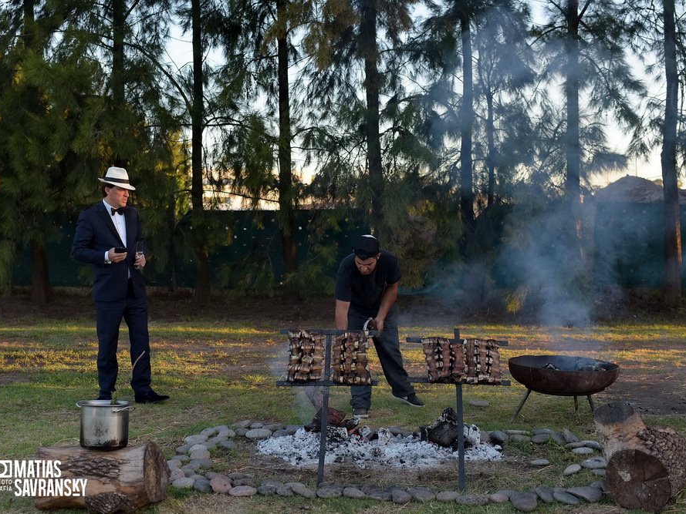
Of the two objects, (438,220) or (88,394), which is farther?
(438,220)

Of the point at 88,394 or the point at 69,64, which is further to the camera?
the point at 69,64

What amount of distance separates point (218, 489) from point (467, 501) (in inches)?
52.8

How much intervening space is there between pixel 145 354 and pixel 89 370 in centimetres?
193

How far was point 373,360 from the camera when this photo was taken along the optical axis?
25.4 feet

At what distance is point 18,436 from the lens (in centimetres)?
457

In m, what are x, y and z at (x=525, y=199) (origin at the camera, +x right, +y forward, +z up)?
(3.04, 10.87, 0.95)

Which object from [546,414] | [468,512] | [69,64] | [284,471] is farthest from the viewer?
[69,64]

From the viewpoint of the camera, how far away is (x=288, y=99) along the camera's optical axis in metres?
11.8

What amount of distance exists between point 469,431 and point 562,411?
1348mm

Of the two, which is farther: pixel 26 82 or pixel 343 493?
pixel 26 82

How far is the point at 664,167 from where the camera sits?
12.3 m

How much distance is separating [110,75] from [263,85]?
8.42 feet

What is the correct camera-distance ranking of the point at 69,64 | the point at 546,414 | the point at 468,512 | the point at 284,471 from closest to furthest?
the point at 468,512 < the point at 284,471 < the point at 546,414 < the point at 69,64

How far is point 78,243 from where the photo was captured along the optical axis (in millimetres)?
5279

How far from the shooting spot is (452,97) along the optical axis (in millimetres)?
11134

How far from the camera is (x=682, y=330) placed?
34.5ft

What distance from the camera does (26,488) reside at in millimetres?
3504

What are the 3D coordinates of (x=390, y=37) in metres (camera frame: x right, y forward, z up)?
(0.80, 11.18, 3.75)

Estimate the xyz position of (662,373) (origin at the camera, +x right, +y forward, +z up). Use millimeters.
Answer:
(3468, 7067, -1265)

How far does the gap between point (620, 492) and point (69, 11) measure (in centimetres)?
1157

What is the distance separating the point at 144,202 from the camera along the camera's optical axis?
11412mm

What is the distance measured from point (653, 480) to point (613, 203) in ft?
34.8
